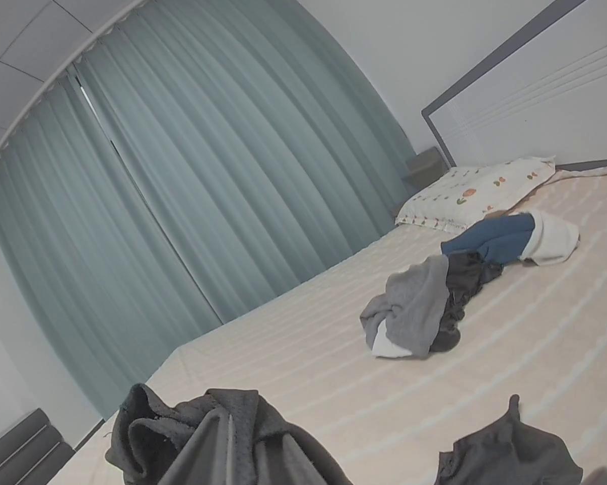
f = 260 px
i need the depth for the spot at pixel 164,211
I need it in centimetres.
157.3 cm
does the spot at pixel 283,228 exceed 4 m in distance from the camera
no
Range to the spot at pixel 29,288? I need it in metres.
1.490 m
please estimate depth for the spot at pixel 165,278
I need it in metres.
1.598 m
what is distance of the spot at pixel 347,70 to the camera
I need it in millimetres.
1638 mm
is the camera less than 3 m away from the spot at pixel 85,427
yes
